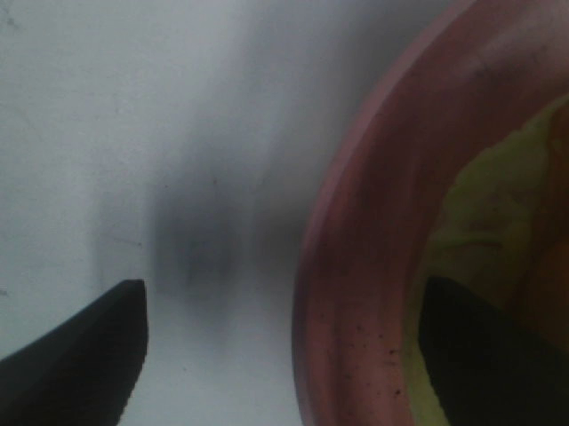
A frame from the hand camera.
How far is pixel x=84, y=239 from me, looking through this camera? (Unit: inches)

5.3

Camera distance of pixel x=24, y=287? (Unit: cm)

13.6

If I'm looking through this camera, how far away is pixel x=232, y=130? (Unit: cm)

13.2

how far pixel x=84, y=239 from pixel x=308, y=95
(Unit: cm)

8.0

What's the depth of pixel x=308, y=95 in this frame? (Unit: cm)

13.2

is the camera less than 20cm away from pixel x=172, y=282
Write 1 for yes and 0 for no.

1

